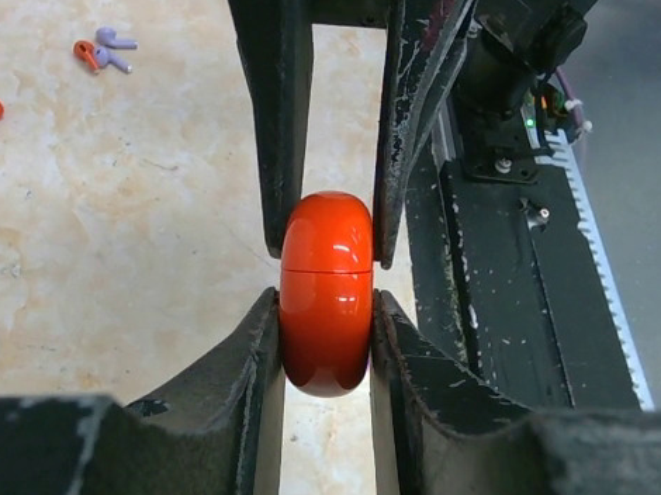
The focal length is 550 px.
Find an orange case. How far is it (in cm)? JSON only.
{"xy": [326, 294], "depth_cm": 11.3}
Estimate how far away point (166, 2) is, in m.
0.502
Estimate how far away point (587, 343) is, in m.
0.396
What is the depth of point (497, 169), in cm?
46.5
